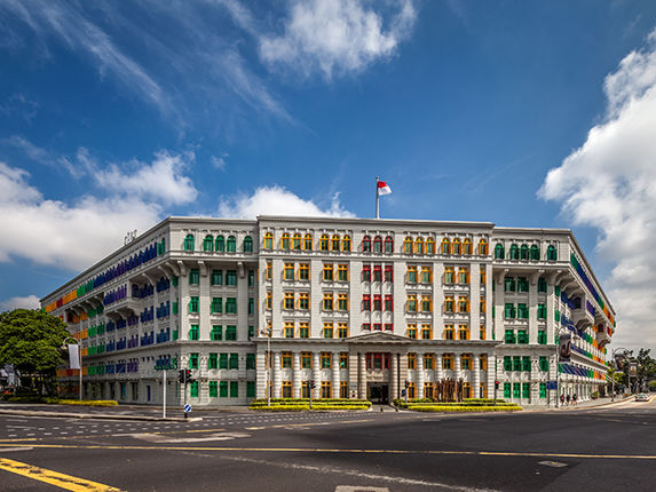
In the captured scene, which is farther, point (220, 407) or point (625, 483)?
point (220, 407)

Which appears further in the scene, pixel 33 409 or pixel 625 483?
pixel 33 409

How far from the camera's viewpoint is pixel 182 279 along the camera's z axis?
65421mm

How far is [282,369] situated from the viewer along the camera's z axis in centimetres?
6350

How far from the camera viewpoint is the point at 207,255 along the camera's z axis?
65.1 meters

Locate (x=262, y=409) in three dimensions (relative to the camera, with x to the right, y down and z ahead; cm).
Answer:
(-655, 1645, 5375)

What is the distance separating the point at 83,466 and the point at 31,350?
198 ft

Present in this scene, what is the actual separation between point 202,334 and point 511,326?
3940cm

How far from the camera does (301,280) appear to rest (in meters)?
65.2

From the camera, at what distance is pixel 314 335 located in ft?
211

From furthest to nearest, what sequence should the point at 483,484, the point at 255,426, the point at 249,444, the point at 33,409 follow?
the point at 33,409, the point at 255,426, the point at 249,444, the point at 483,484

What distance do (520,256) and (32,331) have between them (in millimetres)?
64535

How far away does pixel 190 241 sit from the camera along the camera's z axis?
6508 cm

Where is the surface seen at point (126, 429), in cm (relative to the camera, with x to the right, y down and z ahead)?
(-1156, 1056, 3085)

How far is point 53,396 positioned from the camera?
80.1 metres

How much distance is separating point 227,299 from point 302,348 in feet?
37.9

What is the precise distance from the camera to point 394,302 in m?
65.2

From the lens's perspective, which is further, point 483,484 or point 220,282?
point 220,282

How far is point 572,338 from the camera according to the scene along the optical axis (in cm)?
7609

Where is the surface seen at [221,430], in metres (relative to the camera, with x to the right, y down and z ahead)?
(-5.84, 10.17, 29.39)

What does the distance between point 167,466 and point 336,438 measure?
398 inches

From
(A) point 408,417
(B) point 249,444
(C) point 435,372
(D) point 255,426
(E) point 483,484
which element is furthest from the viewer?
(C) point 435,372

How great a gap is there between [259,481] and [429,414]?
121 ft
